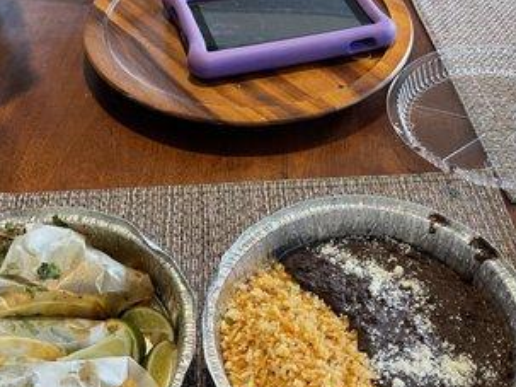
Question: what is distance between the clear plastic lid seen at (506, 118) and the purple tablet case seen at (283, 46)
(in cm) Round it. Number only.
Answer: 21

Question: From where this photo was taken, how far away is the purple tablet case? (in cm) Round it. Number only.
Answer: 91

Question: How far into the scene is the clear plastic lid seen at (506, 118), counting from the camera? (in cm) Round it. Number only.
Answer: 92

